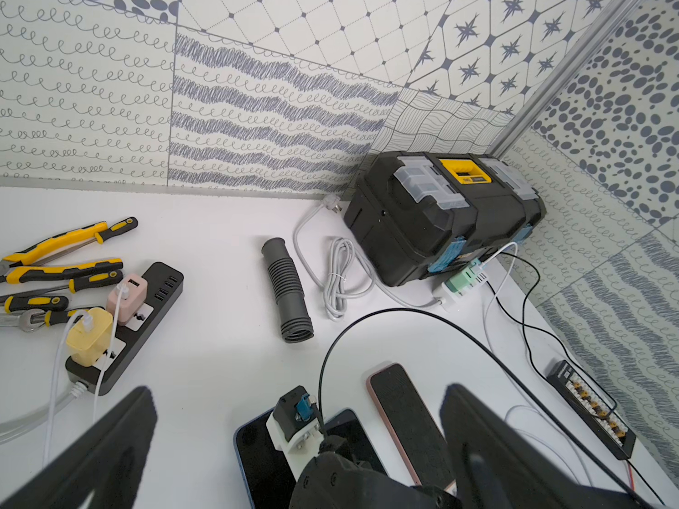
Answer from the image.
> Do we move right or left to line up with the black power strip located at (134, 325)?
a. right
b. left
b
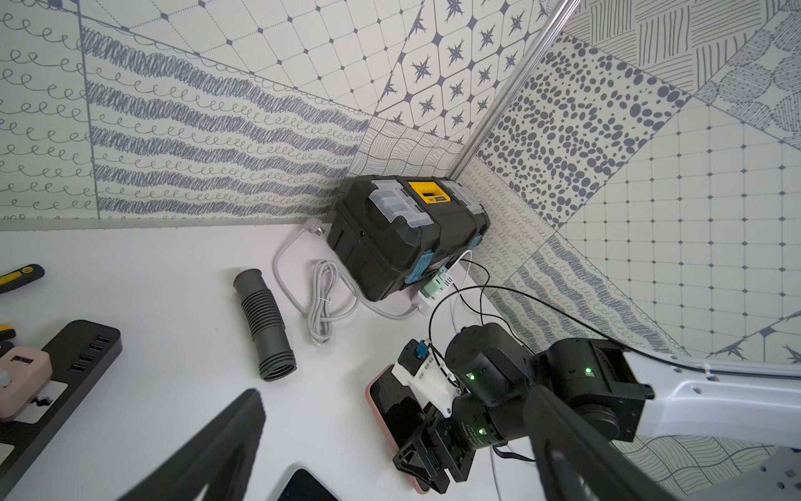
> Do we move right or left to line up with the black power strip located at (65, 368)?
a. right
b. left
b
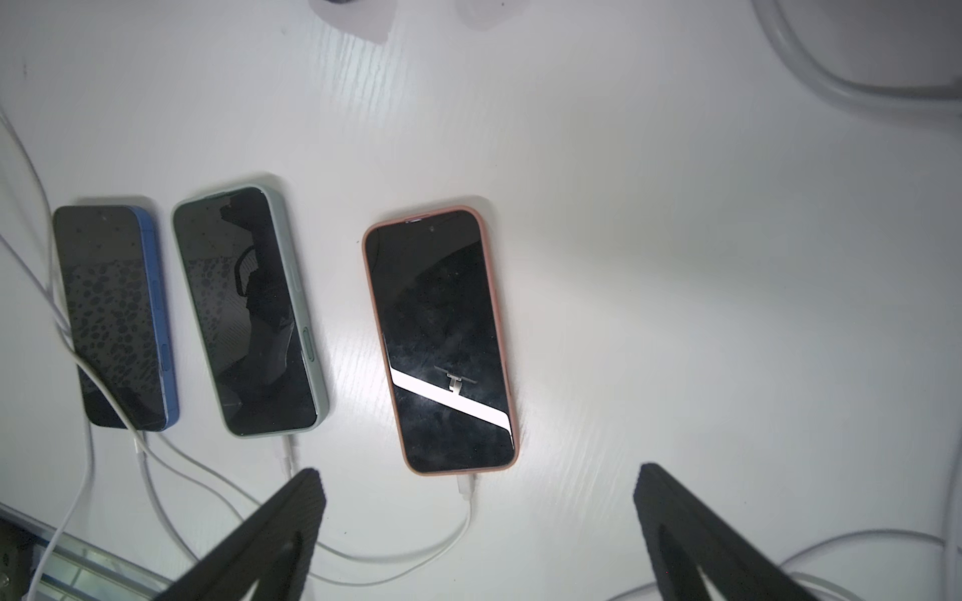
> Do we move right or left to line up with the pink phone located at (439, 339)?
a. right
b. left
b
